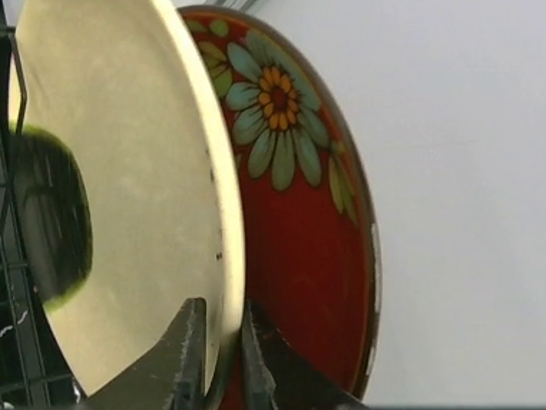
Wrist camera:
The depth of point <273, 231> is 165 mm.
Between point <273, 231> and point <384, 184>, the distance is 280 mm.
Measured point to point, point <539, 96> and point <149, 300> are 276 mm apart.
